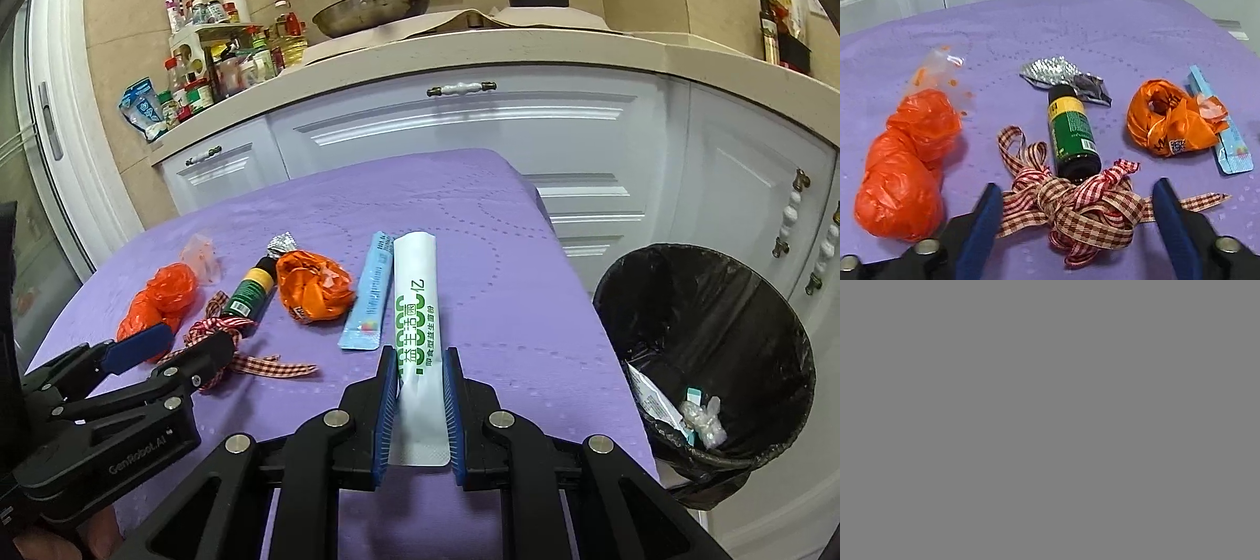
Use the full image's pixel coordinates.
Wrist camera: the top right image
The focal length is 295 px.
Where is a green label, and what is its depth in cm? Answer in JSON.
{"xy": [1072, 133], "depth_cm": 15.7}
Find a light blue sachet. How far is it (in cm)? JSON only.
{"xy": [1235, 153], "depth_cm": 15.7}
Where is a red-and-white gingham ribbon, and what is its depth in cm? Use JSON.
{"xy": [1077, 209], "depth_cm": 11.4}
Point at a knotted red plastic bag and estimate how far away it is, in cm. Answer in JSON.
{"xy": [905, 166], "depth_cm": 11.8}
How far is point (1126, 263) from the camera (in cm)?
12.3
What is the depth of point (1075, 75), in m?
0.199
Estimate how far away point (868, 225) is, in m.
0.100
